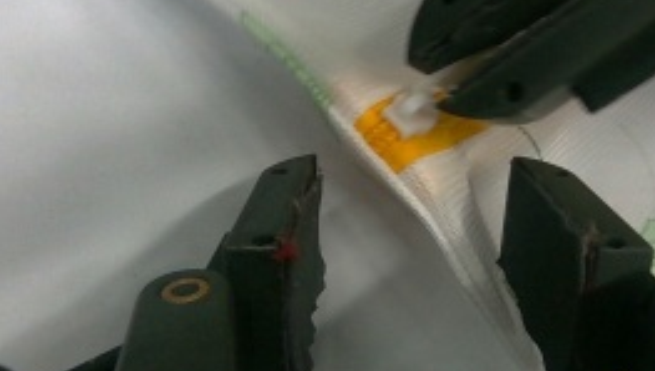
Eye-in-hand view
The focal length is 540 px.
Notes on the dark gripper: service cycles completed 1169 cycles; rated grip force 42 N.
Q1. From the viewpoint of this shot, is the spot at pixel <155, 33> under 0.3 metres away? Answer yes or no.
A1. yes

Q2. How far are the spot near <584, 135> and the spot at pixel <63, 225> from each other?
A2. 0.127 metres

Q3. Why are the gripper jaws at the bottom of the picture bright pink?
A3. They aren't pink; the jaws are a dark, blackish green.

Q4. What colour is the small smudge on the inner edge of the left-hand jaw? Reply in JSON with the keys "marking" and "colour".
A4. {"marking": "smudge", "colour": "red"}

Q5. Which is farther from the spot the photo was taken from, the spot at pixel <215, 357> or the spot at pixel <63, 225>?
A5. the spot at pixel <63, 225>

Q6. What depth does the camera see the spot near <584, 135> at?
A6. 0.141 metres

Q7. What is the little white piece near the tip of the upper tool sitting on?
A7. An orange-yellow patch on the fabric

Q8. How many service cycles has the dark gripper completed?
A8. 1169 cycles

